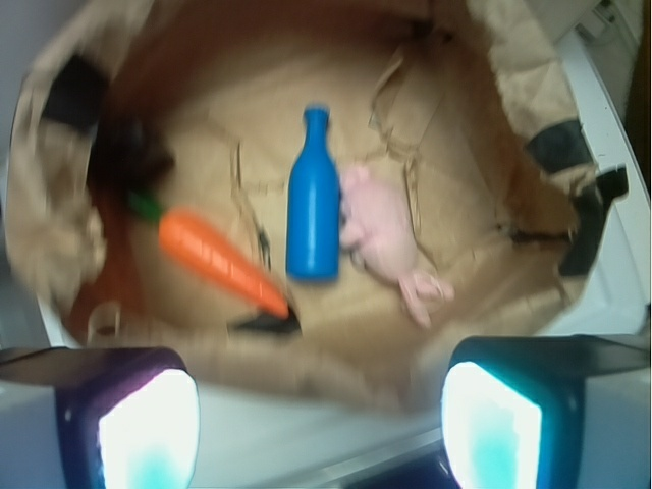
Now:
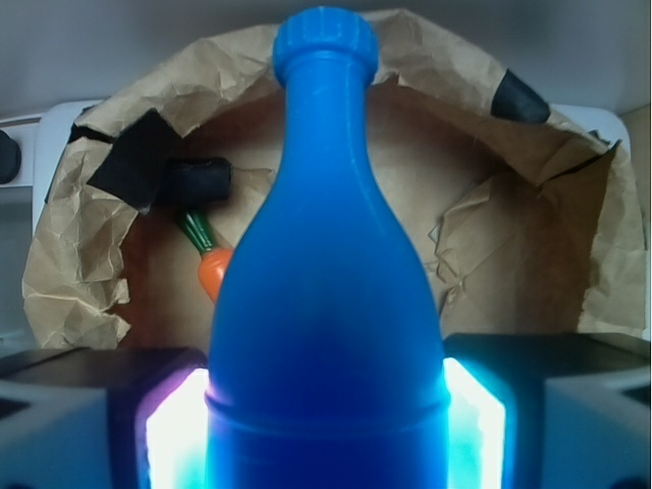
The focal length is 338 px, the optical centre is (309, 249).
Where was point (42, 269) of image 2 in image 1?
[19, 212]
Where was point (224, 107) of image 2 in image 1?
[136, 42]
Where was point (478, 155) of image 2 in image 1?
[384, 39]
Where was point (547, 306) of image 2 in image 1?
[501, 140]
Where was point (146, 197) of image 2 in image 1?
[90, 127]
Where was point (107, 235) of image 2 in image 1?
[68, 172]
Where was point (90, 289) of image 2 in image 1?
[63, 217]
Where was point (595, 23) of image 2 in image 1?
out of view
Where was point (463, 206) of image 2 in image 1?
[388, 85]
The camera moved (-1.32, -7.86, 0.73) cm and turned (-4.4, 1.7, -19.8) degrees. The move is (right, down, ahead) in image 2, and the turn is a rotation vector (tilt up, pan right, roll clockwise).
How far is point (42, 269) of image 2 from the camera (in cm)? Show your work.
In image 1: (19, 212)
Lens distortion: too large to triangulate
Estimated depth ~ 12.6 cm
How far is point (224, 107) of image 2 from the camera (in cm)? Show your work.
In image 1: (136, 42)
Lens distortion: too large to triangulate
Estimated depth ~ 13.7 cm
